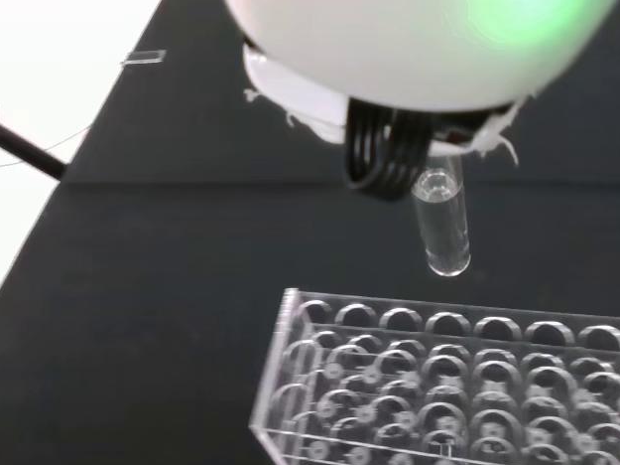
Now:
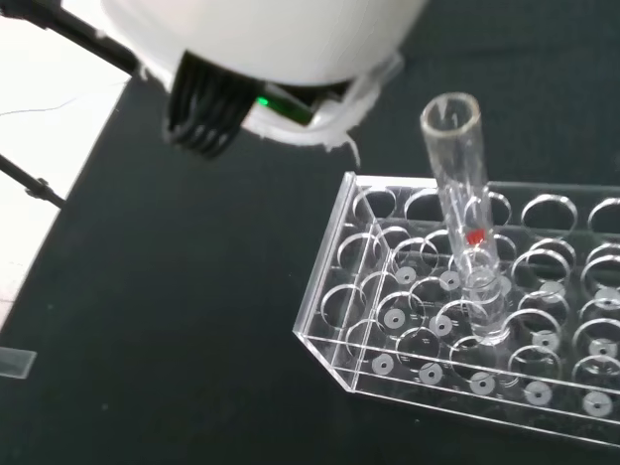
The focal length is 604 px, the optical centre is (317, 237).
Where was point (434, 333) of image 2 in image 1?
[361, 421]
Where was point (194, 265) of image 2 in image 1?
[145, 364]
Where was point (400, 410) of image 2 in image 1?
out of view
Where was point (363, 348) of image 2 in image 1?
[304, 437]
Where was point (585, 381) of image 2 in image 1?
[480, 458]
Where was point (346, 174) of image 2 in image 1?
[289, 290]
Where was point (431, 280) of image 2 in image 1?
[358, 377]
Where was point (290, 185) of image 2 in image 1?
[233, 290]
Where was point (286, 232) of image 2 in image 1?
[230, 332]
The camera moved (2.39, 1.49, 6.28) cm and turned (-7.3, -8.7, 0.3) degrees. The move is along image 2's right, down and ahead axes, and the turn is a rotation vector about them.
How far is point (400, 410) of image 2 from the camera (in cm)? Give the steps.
Match in image 1: out of view, so can't triangulate
Depth by eye ≈ 28.5 cm
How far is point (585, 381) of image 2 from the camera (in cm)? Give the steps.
Match in image 1: (480, 458)
Lens distortion: small
With the camera's turn undone = (480, 458) rotated by (7.3, 8.7, -0.3) degrees = (576, 382)
Parallax in x = 576 − 585 = -9 px, too small to triangulate
Depth by eye ≈ 26.1 cm
